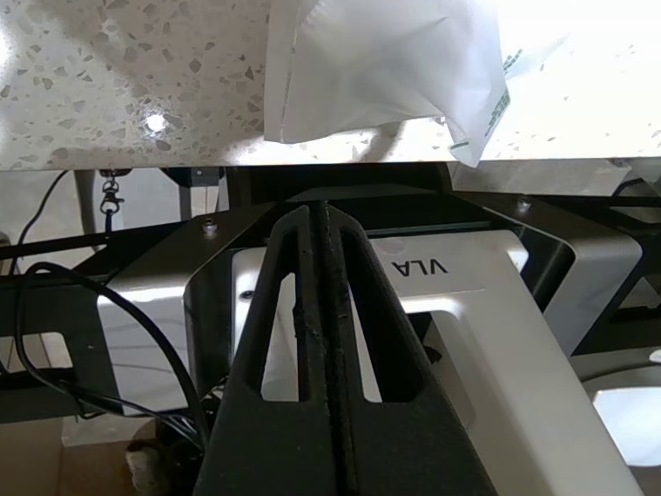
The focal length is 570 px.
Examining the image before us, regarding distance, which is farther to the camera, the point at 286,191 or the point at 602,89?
the point at 286,191

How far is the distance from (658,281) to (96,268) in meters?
0.420

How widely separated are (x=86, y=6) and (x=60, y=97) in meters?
0.030

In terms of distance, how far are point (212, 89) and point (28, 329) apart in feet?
0.795

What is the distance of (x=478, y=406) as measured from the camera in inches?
12.87

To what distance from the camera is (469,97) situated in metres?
0.160

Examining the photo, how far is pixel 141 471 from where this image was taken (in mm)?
2091

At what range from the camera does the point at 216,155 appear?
194mm

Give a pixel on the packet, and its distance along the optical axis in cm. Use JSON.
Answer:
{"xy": [381, 65], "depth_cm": 15.0}

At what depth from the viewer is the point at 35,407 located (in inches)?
15.56

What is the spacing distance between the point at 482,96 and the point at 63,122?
0.410ft

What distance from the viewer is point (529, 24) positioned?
186 mm

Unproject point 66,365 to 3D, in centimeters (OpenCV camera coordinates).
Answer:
(-18.6, 8.3, 38.0)

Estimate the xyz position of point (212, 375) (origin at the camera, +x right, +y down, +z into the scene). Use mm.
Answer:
(-87, 93, 408)

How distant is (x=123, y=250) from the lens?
0.341 m

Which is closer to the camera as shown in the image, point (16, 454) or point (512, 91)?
point (512, 91)

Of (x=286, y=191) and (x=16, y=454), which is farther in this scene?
(x=16, y=454)

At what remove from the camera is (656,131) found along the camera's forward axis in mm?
233
